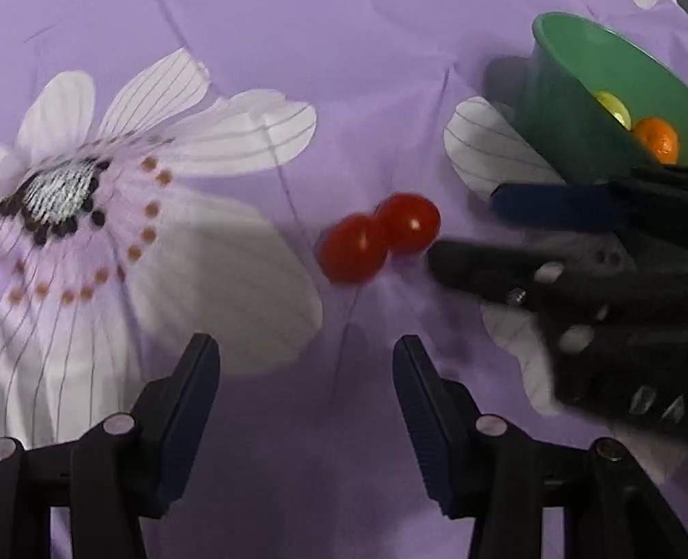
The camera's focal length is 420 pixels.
the surface at x=504, y=276 depth estimate = 12 centimeters
farther object (the surface at x=400, y=212 | the surface at x=623, y=316) = The surface at x=400, y=212
line length the surface at x=623, y=316 to the surface at x=382, y=503 = 10 centimeters
the surface at x=382, y=503 z distance from camera = 14 centimeters
direct distance the surface at x=400, y=212–the surface at x=439, y=26 = 23 centimeters
the surface at x=439, y=26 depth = 30 centimeters
the surface at x=413, y=504 observed depth = 14 centimeters
